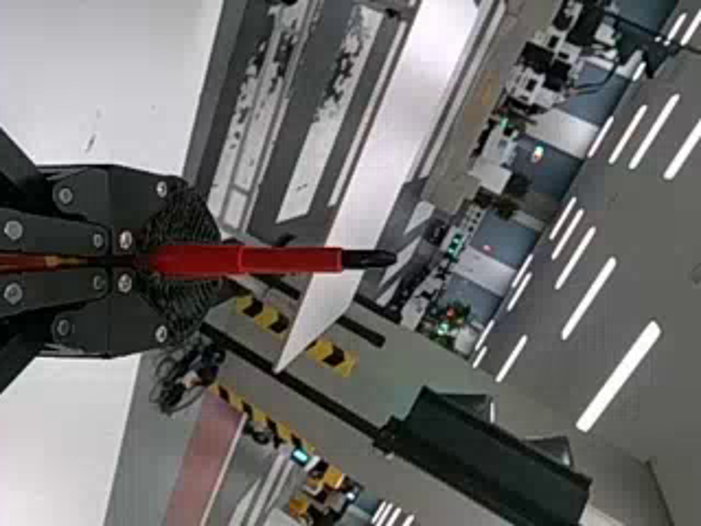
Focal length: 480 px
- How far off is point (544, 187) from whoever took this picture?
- 1340.0 cm
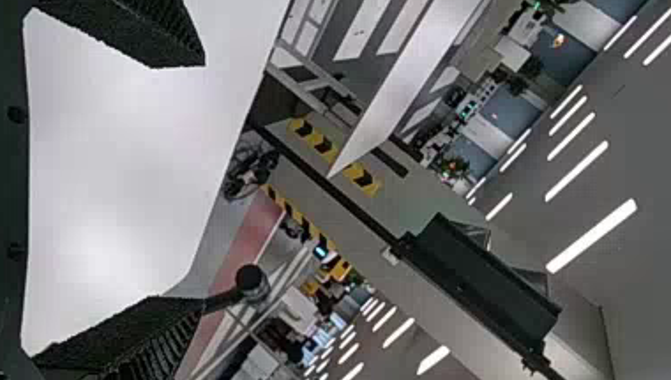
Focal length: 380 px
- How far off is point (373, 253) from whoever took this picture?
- 282.8 cm
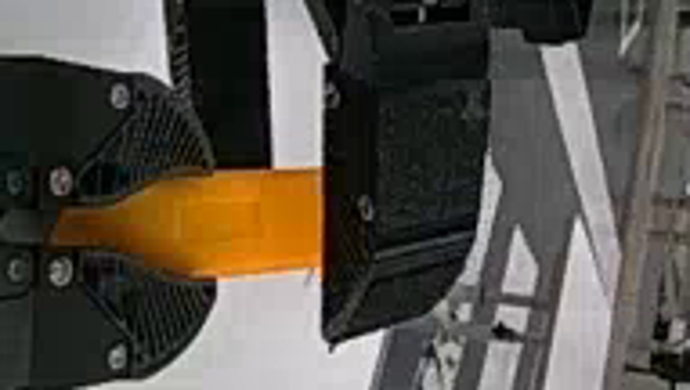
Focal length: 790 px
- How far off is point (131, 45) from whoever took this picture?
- 38.9 cm
